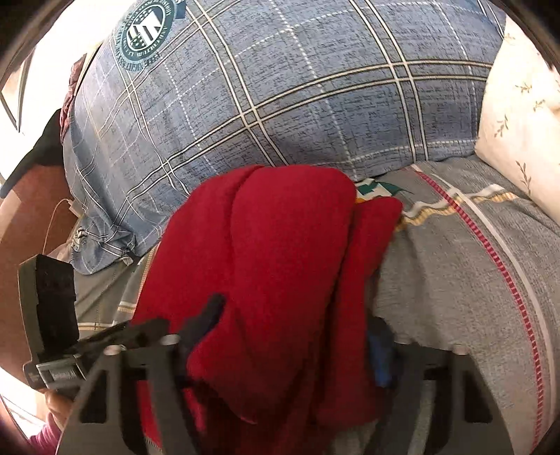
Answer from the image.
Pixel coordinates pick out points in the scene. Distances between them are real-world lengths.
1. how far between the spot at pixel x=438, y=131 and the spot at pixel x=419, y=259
14.7 cm
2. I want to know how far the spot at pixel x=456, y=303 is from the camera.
8.7 cm
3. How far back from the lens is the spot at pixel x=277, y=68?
16.5 cm
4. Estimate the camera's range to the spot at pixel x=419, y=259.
11.7 cm
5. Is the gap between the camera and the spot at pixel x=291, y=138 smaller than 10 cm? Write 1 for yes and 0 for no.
0
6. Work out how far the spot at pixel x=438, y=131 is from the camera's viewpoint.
15.6 cm
